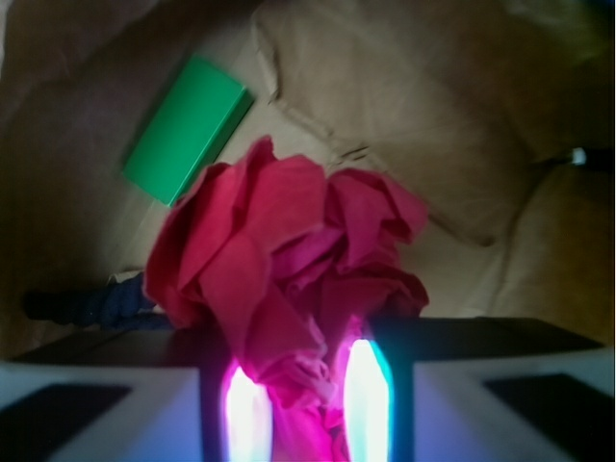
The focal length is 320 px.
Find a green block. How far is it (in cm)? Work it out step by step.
Location: (206, 105)
Opposite edges: (148, 192), (225, 74)
Apparent size = √((225 - 148)² + (192 - 74)²) = 141 px
True size ≈ 6.1 cm
Depth = focal length × true size / apparent size = 320 × 6.1 / 141 = 13.8 cm
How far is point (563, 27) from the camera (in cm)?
10.0
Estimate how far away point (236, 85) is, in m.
0.134
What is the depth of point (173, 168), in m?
0.139
